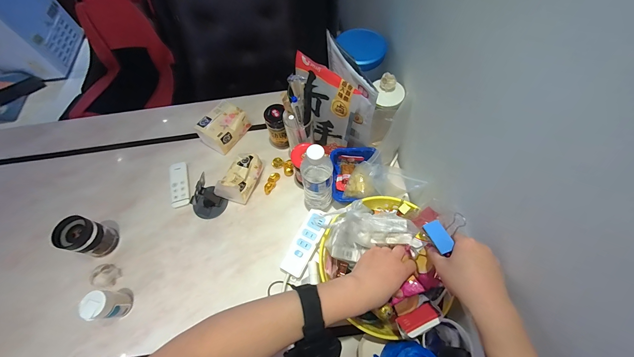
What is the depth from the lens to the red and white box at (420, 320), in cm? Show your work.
Opposite edges: (400, 331), (438, 311)
Physical span parallel to the image plane ≈ 6.6 cm
Span in pixels = √((438 − 400)² + (331 − 311)²) = 43 px
Focal length ≈ 270 px
Depth = focal length × physical span / span in pixels = 270 × 6.6 / 43 = 41.4 cm
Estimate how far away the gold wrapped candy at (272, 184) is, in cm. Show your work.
Opposite edges: (277, 172), (265, 194)
Physical span parallel to the image plane ≈ 6.6 cm
Span in pixels = √((277 − 265)² + (194 − 172)²) = 25 px
Depth = focal length × physical span / span in pixels = 270 × 6.6 / 25 = 71.3 cm
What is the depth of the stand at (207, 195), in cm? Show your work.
Opposite edges: (196, 182), (222, 213)
Physical span parallel to the image plane ≈ 9.6 cm
Span in pixels = √((222 − 196)² + (213 − 182)²) = 40 px
Depth = focal length × physical span / span in pixels = 270 × 9.6 / 40 = 64.8 cm
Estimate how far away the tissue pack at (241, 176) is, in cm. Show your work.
Opposite edges: (254, 153), (228, 200)
Physical span parallel to the image plane ≈ 13.8 cm
Span in pixels = √((254 − 228)² + (200 − 153)²) = 54 px
Depth = focal length × physical span / span in pixels = 270 × 13.8 / 54 = 69.0 cm
